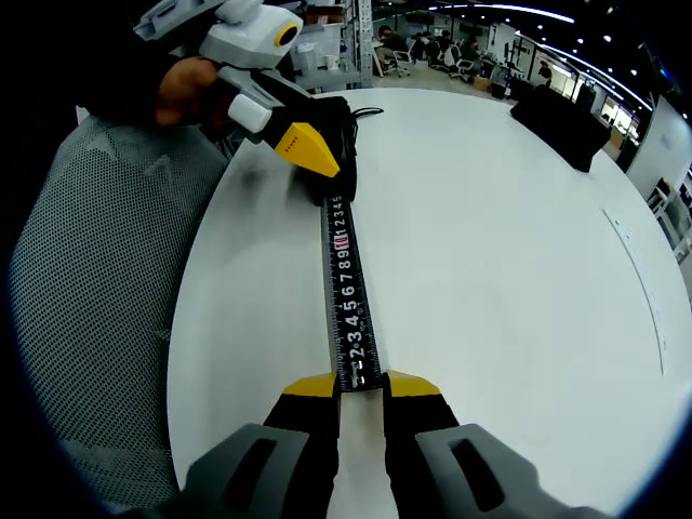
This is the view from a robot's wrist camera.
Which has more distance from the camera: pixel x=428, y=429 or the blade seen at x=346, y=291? That would be the blade seen at x=346, y=291.
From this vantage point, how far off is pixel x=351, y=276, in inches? Approximately 5.8 in.
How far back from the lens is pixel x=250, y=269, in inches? 6.8 in, roughly.
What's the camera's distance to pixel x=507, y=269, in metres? It's roughly 0.160 m from the lens.
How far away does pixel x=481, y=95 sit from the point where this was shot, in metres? Estimated at 2.581 m.
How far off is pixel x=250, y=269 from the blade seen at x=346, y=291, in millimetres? approx 87 mm
